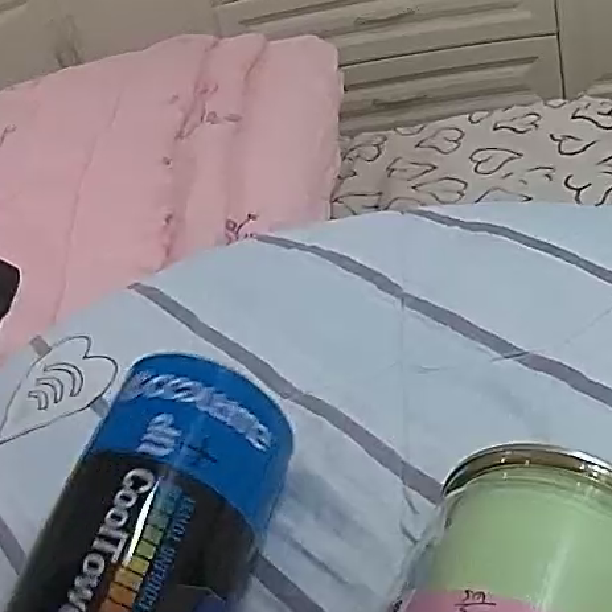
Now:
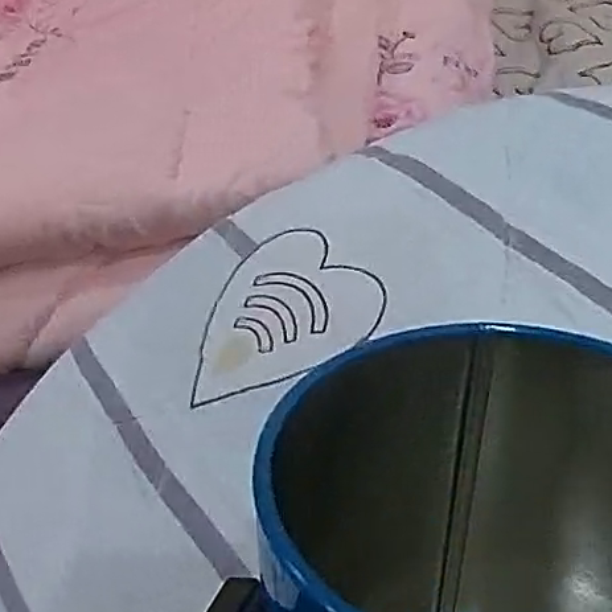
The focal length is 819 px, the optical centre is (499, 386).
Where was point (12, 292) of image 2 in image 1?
out of view
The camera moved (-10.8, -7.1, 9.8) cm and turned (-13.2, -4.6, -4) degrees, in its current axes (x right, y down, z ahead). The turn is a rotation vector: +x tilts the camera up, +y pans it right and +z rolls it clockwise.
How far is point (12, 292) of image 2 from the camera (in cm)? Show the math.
Match in image 1: out of view, so can't triangulate
Depth by eye ≈ 65.7 cm
